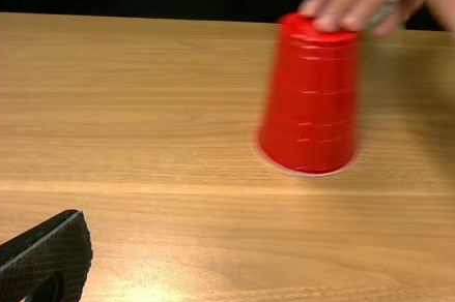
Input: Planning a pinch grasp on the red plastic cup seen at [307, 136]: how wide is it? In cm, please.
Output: 7.1 cm.
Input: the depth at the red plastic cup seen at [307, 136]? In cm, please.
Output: 32.2 cm.
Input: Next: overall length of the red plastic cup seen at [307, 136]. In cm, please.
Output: 11.6 cm.
